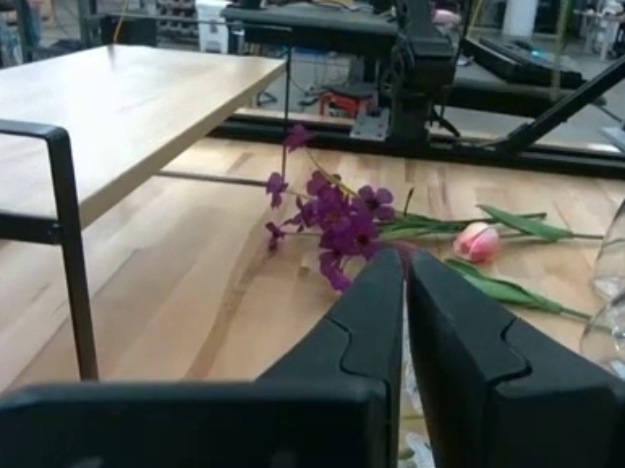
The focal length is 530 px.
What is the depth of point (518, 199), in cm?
63.9
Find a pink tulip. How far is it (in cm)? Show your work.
Pixel: (476, 242)
Edge pixels: (454, 242), (497, 242)
Apparent span = 497 - 454 = 43 px
Actual span ≈ 4.0 cm
Distance from the camera = focal length × actual span / apparent span = 530 × 4.0 / 43 = 49.3 cm
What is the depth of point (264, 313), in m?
0.39
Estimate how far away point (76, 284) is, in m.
0.21
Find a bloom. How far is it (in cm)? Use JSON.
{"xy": [282, 187], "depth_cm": 56.0}
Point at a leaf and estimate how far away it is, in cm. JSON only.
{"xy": [527, 225], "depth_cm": 54.2}
